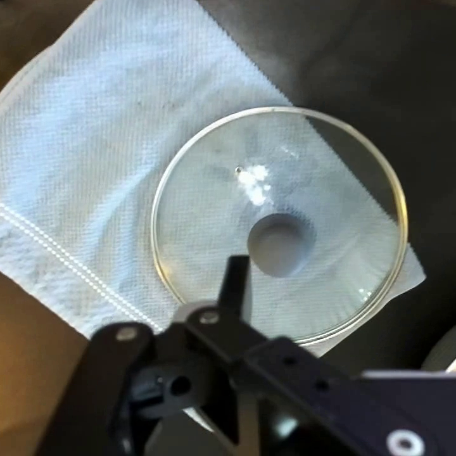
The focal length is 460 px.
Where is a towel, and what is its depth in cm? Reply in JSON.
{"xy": [40, 189], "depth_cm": 46.8}
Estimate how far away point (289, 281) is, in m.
0.508
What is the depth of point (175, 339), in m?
0.114
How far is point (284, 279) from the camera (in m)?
0.508
